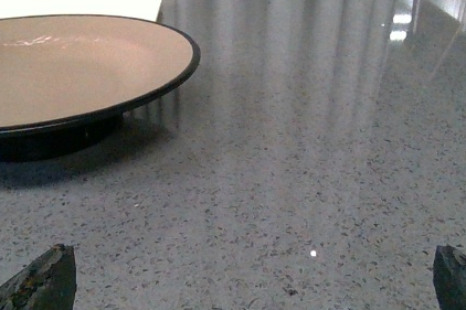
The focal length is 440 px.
[INFO] end effector lateral offset to the plate at (7, 77): Left 0.159 meters.
[INFO] forward distance from the jaw tips along the gripper's pointing direction to the plate at (7, 77): 0.235 meters.
